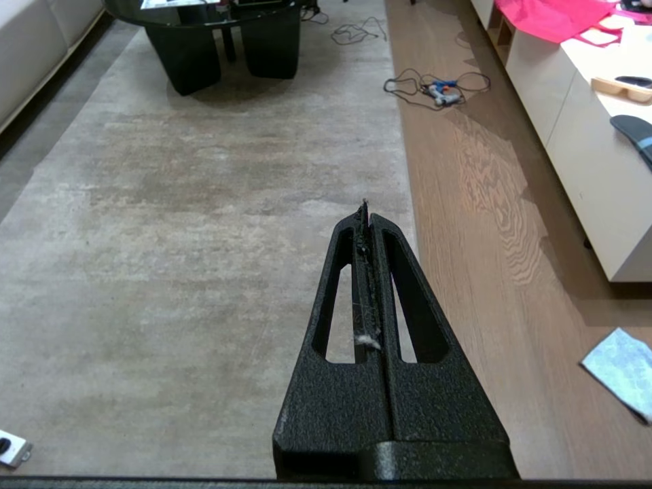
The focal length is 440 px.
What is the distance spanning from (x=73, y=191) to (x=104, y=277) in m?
0.462

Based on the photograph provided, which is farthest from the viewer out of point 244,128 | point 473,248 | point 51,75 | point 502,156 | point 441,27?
point 441,27

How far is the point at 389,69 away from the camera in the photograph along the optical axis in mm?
2117

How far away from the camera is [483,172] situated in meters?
1.605

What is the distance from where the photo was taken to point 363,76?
208.4cm

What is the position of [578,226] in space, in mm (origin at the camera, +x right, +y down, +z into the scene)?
(818, -58, 1411)

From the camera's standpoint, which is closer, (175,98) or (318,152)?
(318,152)

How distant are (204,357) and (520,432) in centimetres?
79.0

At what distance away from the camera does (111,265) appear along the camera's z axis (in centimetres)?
136.2

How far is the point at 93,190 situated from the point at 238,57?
1.069 metres

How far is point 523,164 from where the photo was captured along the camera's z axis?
1628mm

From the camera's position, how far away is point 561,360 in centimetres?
110.7

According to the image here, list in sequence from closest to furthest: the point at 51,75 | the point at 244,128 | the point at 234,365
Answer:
the point at 234,365, the point at 244,128, the point at 51,75

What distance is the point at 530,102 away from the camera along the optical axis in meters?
1.624

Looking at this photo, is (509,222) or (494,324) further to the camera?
(509,222)

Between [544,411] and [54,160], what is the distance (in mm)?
1868

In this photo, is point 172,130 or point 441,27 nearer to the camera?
point 172,130

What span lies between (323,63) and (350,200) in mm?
1011

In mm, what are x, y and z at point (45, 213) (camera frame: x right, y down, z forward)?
(-971, -107, 1523)

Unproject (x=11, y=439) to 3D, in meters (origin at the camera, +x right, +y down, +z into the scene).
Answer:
(-0.716, 0.443, 0.990)

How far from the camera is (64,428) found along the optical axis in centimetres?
104.1

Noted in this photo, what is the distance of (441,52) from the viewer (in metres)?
2.230

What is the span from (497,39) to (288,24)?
0.967 m
